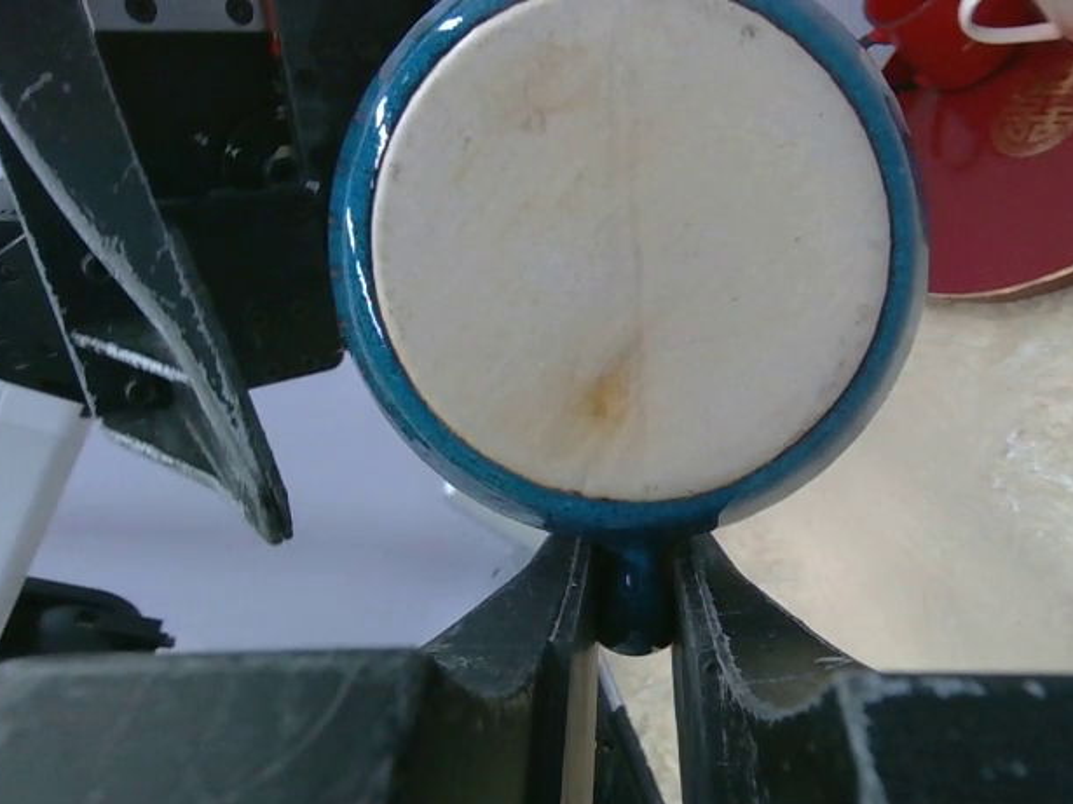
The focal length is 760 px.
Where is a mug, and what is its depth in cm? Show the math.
Pixel: (627, 245)
Edges: (404, 40), (845, 447)
Span in pixels = sqrt((845 - 404)**2 + (447 - 40)**2) = 600 px
Actual span ~ 7.6 cm
Distance from the camera = focal length * actual span / span in pixels = 760 * 7.6 / 600 = 9.6 cm
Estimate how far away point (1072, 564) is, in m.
0.395
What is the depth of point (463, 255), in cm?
9.4
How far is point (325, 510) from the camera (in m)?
0.726
